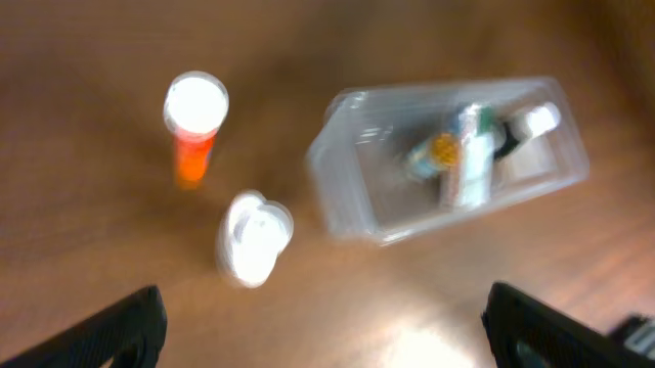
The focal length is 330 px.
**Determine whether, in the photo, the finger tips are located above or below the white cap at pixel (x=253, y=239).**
below

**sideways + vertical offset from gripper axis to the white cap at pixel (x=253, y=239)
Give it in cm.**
left by 4.6 cm, then down by 4.8 cm

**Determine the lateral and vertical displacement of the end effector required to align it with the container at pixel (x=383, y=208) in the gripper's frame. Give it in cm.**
right by 6.5 cm, then down by 12.6 cm

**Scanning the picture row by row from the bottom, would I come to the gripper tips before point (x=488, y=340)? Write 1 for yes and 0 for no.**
0

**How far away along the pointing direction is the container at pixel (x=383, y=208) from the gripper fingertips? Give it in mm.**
approx. 272 mm

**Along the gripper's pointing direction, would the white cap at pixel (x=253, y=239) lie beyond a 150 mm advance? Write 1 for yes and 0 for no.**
0

